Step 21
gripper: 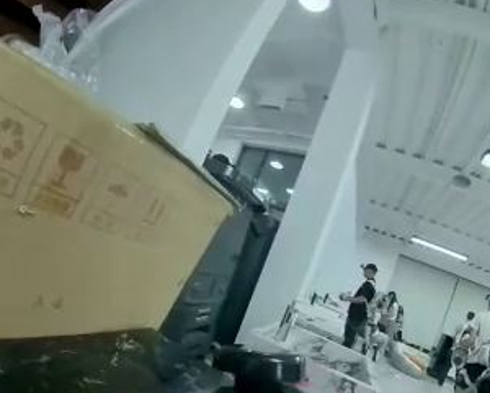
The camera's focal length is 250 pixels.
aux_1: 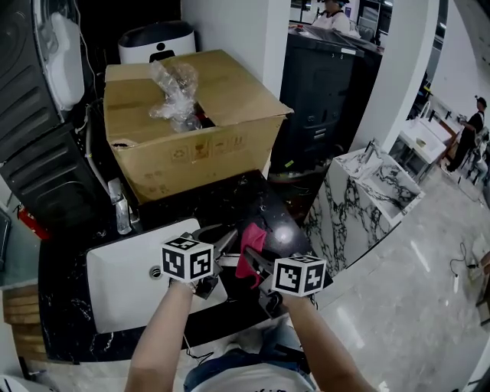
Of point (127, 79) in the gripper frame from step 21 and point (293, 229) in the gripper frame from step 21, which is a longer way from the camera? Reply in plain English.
For point (127, 79) in the gripper frame from step 21 versus point (293, 229) in the gripper frame from step 21, the deeper object is point (293, 229) in the gripper frame from step 21.

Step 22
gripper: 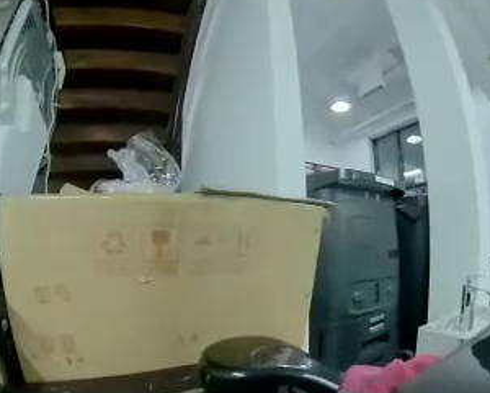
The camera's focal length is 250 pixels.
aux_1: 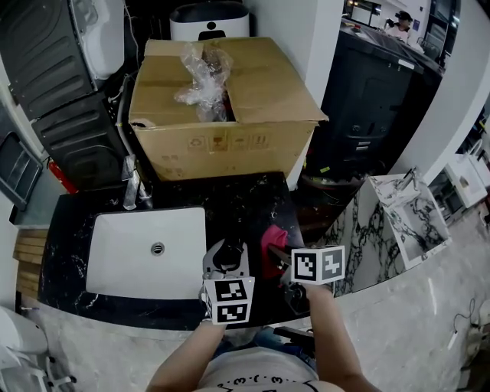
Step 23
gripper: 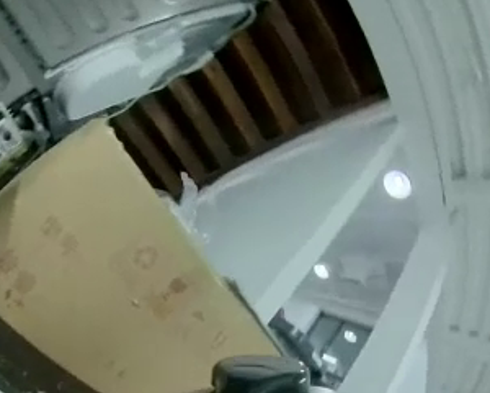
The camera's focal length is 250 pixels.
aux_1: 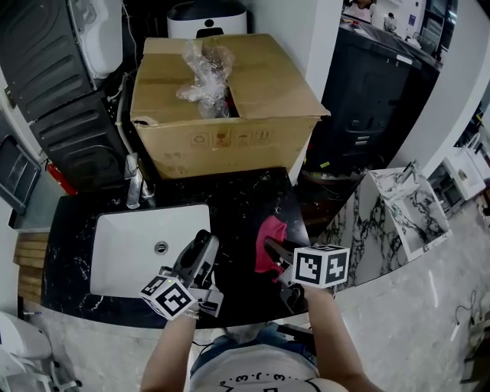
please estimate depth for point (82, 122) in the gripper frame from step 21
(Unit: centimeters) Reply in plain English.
Judging by eye, point (82, 122) in the gripper frame from step 21 is 21.1 cm from the camera.

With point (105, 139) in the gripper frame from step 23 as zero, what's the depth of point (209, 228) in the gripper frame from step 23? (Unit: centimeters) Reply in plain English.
Taking point (105, 139) in the gripper frame from step 23 as the reference, point (209, 228) in the gripper frame from step 23 is farther away by 118.6 cm.

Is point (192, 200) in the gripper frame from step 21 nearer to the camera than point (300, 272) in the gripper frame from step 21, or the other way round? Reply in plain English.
Of point (192, 200) in the gripper frame from step 21 and point (300, 272) in the gripper frame from step 21, the one nearer the lens is point (192, 200) in the gripper frame from step 21.

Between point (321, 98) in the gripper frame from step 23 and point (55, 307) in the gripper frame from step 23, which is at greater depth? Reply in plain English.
Between point (321, 98) in the gripper frame from step 23 and point (55, 307) in the gripper frame from step 23, the one lying at greater depth is point (321, 98) in the gripper frame from step 23.

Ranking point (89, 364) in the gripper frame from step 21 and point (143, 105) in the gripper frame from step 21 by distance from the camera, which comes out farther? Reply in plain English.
As for point (89, 364) in the gripper frame from step 21 and point (143, 105) in the gripper frame from step 21, the farther away is point (143, 105) in the gripper frame from step 21.

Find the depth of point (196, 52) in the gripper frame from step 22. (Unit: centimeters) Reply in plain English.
The scene depth at point (196, 52) in the gripper frame from step 22 is 172.1 cm.

